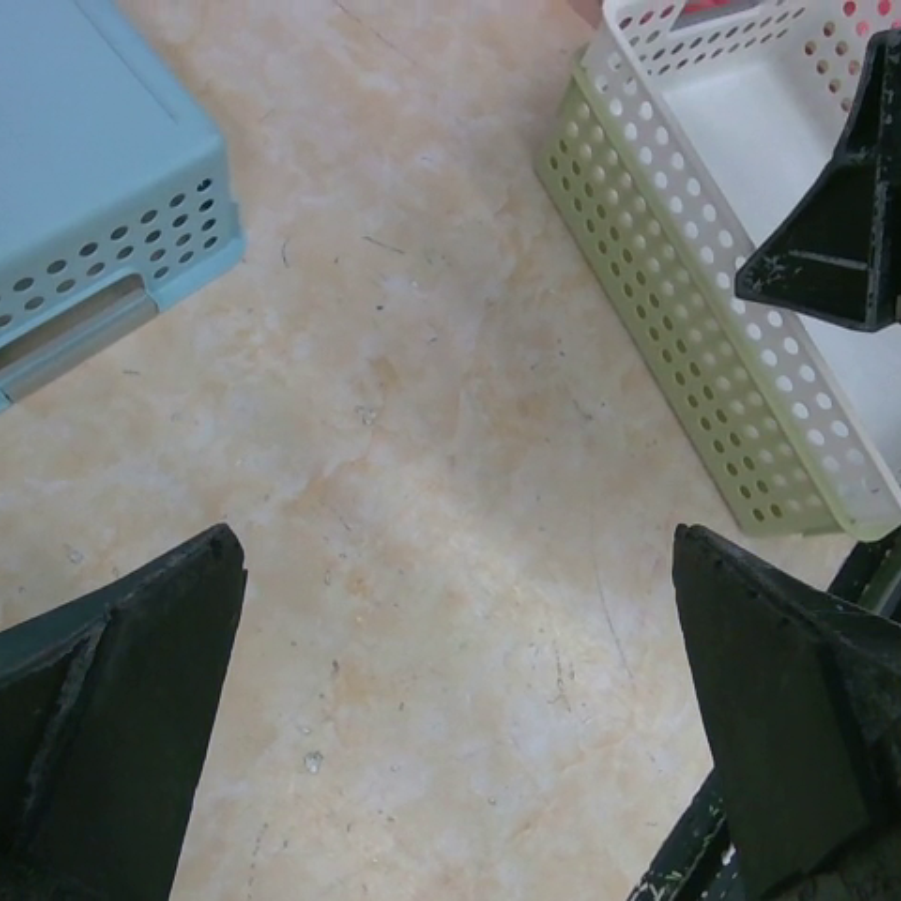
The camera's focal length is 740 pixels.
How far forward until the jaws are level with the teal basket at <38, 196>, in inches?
6.9 in

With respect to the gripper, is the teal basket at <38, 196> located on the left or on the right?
left

